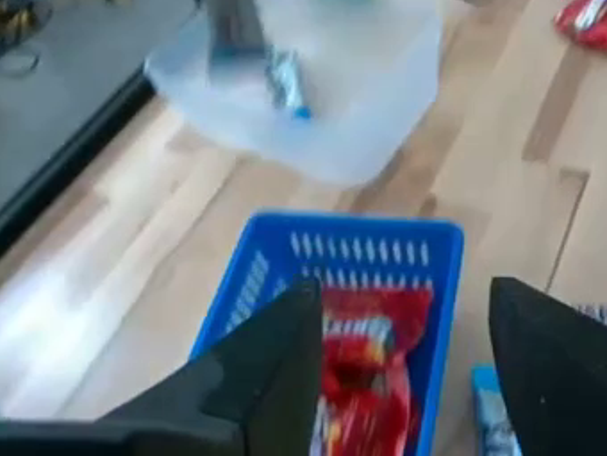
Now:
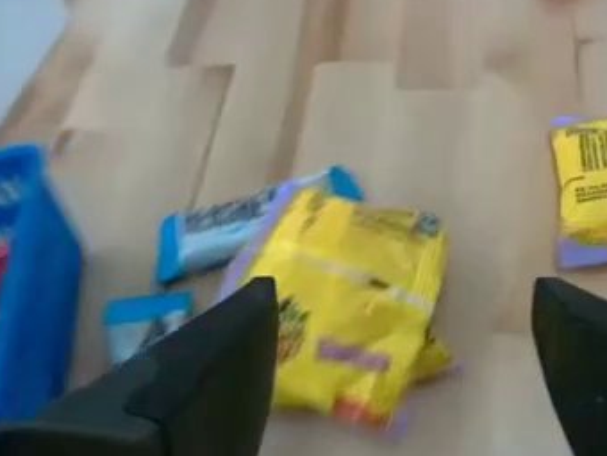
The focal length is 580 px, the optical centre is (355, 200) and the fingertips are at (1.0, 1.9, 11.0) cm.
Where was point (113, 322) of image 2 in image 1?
[479, 387]
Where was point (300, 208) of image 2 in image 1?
out of view
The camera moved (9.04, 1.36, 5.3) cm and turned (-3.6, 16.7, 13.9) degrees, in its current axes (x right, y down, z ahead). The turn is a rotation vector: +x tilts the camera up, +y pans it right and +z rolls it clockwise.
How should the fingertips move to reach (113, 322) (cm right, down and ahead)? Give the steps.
In image 1: (479, 387)
Lens distortion: small
Corrected for the turn = (479, 387) rotated by (3.6, -16.7, -13.9) degrees = (344, 329)
Parallax in x = 344 − 113 = 231 px
Pixels from centre = 344 − 355 = -11 px
Depth = (focal length × move right − pixels from centre × move ahead) ÷ parallax = (580 × 9.04 − (-11) × 5.3) ÷ 231 = (5243.2 − (-58.3)) ÷ 231 = 5301.5 ÷ 231 = 23.0 cm
Right of the camera = (x − centre x) × depth ÷ focal length = (113 − 355) × 23.0 ÷ 580 = -9.6 cm
Down from the camera = (y − centre y) × depth ÷ focal length = (322 − 200) × 23.0 ÷ 580 = 4.8 cm
From the fingertips = (right, down, depth) − fingertips = (-9.6, 4.8, 23.0) − (1.0, 1.9, 11.0) = (-10.6, 2.9, 12.0) cm
If I closed now, would that point be between the fingertips? no
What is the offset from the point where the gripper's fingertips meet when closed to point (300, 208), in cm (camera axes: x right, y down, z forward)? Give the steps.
In image 1: out of view, so can't triangulate
Depth ≈ 22.7 cm
Right of the camera = (x − centre x) × depth ÷ focal length = (300 − 355) × 22.7 ÷ 580 = -2.2 cm
Down from the camera = (y − centre y) × depth ÷ focal length = (208 − 200) × 22.7 ÷ 580 = 0.3 cm
From the fingertips = (right, down, depth) − fingertips = (-2.2, 0.3, 22.7) − (1.0, 1.9, 11.0) = (-3.2, -1.6, 11.7) cm
If I closed now, would that point be between the fingertips? no
